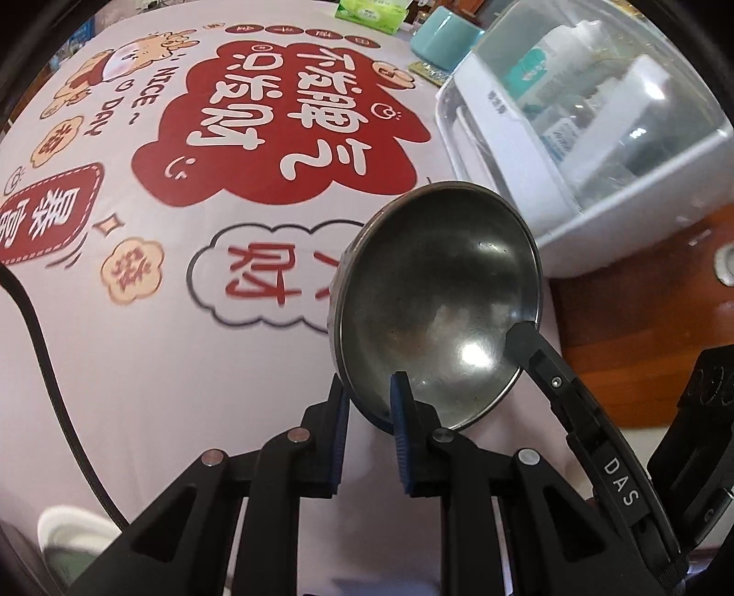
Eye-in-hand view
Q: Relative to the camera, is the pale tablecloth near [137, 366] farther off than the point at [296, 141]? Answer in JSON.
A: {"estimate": false}
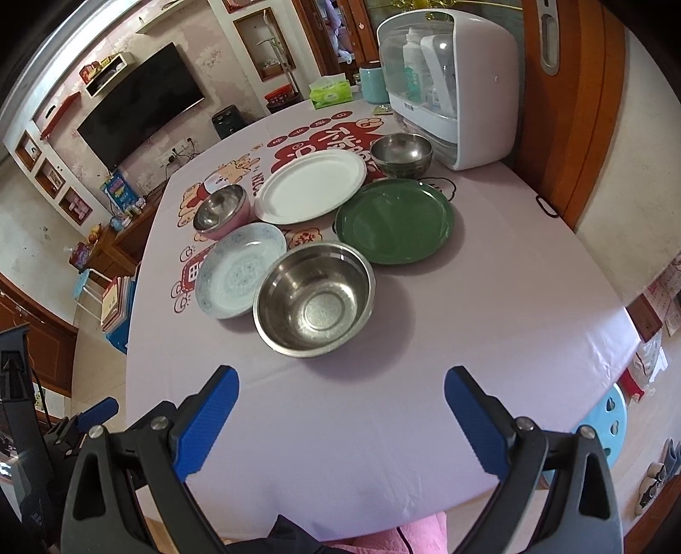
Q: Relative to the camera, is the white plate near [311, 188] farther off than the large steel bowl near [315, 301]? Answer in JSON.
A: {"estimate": true}
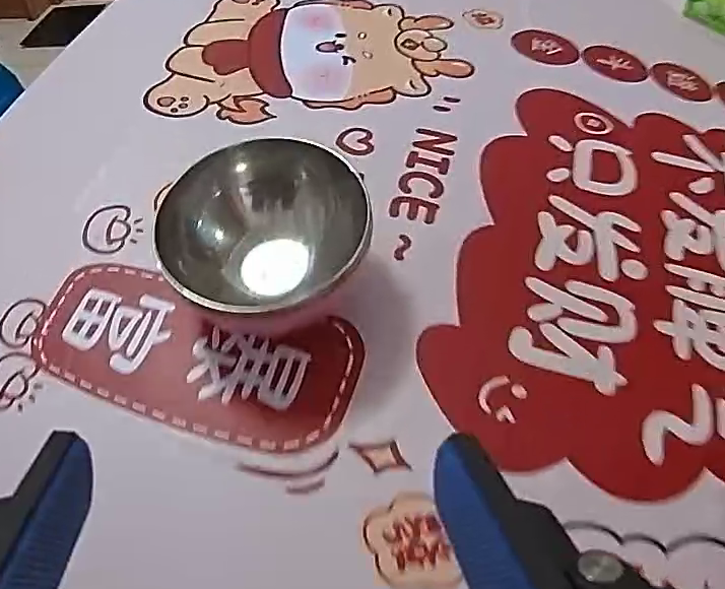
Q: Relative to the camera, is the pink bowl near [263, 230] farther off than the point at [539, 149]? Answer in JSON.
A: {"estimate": false}
